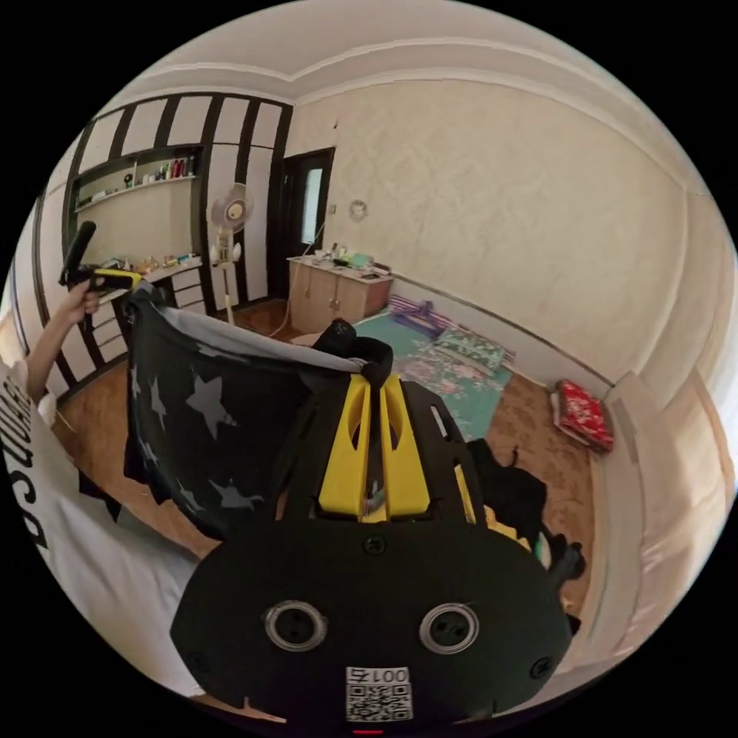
Depth reading at the surface at 207,285, in m? Reply in plain English.
The depth is 2.52m.
Compute the depth of the surface at 317,266 in camera coordinates. Measure in m. Reply in plain English.
Roughly 2.23m.
Can you see whether the surface at 425,234 or the surface at 452,200 is farther from the camera? Reply in plain English.
The surface at 425,234 is the farther one.
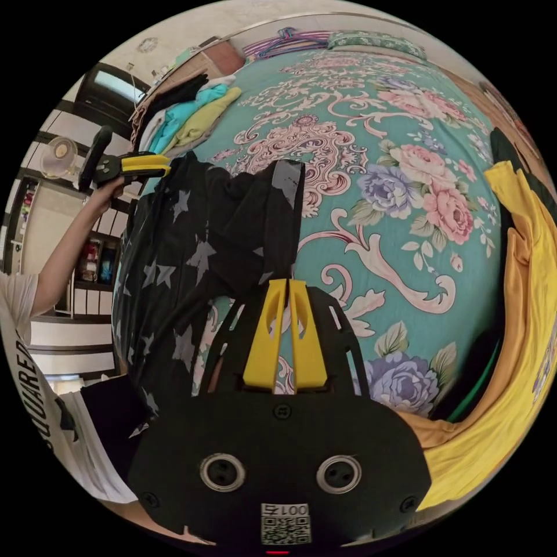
Depth reading at the surface at 174,382, in m? Reply in plain English.
The depth is 0.27m.
Compute the depth of the surface at 145,359 in camera coordinates. Measure in m. Reply in plain English.
Roughly 0.31m.
Can you see whether the surface at 162,366 or the surface at 350,254 is farther from the camera? Reply in plain English.
The surface at 162,366 is the farther one.
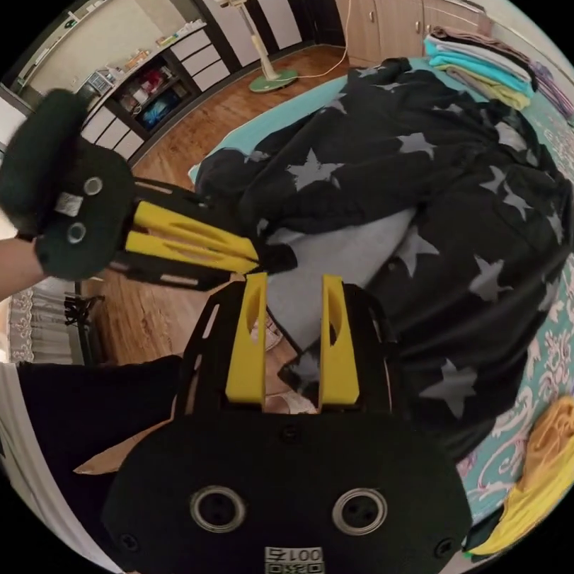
Depth reading at the surface at 342,251, in m? Reply in plain English.
The depth is 0.24m.
Compute the depth of the surface at 466,272 in camera coordinates. Measure in m. Reply in plain English.
Roughly 0.19m.
Can you see whether the surface at 123,347 or the surface at 319,221 is farther from the camera? Reply in plain English.
The surface at 123,347 is the farther one.
